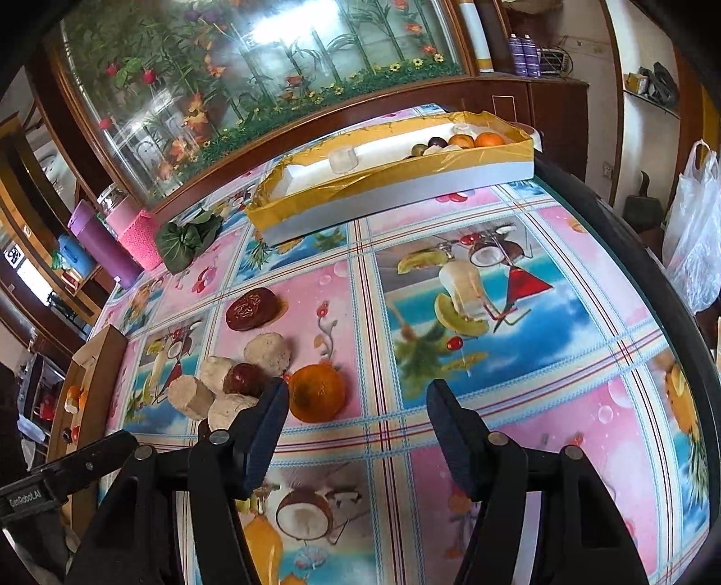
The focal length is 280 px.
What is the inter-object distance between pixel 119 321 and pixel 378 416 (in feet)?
1.592

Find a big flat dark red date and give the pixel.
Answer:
(250, 308)

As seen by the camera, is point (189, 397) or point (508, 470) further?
point (189, 397)

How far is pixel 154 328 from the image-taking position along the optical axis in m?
0.278

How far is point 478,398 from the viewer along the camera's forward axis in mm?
124

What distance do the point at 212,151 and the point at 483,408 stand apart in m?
1.436

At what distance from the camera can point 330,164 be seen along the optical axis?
1.117ft

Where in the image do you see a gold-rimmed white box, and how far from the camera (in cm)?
[392, 180], 22.0 cm

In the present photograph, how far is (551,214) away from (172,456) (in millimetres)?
277

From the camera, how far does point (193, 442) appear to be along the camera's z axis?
16.2 cm

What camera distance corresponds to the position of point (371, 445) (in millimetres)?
128

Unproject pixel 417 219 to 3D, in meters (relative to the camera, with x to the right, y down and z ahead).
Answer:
(0.053, -0.078, 0.226)

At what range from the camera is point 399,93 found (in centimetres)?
87.9

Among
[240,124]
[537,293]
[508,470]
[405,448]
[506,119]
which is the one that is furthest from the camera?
[240,124]

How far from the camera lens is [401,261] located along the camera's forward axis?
20.0 centimetres

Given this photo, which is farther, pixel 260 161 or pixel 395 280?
pixel 260 161

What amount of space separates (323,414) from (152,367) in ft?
0.740

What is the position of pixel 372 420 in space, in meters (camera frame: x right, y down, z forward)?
(0.009, 0.058, 0.136)

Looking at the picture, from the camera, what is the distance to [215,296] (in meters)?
0.262
